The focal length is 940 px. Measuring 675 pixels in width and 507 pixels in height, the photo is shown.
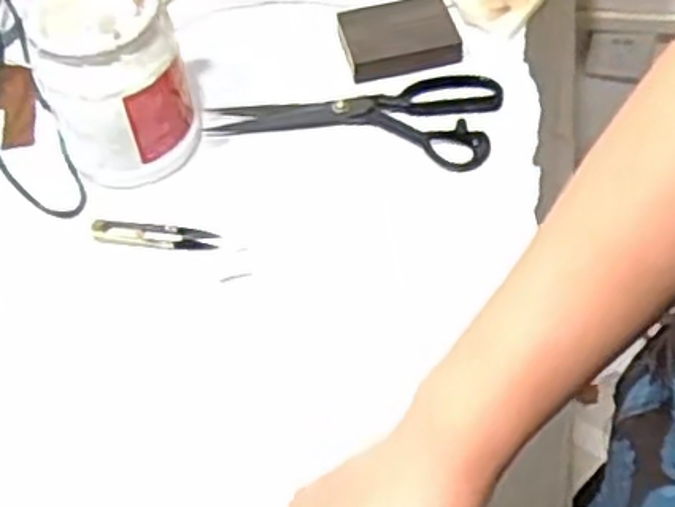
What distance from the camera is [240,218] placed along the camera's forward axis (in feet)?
2.584

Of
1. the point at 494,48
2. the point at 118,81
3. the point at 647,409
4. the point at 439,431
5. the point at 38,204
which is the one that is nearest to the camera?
the point at 647,409

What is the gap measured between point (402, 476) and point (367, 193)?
409 mm

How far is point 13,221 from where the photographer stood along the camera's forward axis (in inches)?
30.92

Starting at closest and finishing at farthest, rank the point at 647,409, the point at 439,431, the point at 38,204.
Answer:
the point at 647,409, the point at 439,431, the point at 38,204

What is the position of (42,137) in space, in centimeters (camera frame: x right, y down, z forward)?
(-27.0, -10.6, 85.6)

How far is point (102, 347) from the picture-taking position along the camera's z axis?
0.732 m

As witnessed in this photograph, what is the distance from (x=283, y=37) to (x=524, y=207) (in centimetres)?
31.6

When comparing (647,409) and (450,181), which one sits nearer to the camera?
(647,409)

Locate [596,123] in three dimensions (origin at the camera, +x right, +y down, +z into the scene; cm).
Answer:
(42.0, -21.1, 154.6)

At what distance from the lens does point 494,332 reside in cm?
41.4

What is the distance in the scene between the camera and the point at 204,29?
941 mm

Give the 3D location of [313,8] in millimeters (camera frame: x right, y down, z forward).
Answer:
(-24, -243, 940)

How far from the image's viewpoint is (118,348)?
0.730 meters

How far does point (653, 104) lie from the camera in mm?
402

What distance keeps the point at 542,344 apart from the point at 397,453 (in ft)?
0.261

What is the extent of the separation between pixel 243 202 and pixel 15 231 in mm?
192

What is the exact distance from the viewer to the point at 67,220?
0.792 meters

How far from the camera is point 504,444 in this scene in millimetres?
408

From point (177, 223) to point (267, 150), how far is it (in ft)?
0.362

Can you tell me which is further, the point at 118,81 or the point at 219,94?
the point at 219,94

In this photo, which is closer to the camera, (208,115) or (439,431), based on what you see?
(439,431)

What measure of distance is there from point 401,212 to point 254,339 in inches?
6.35
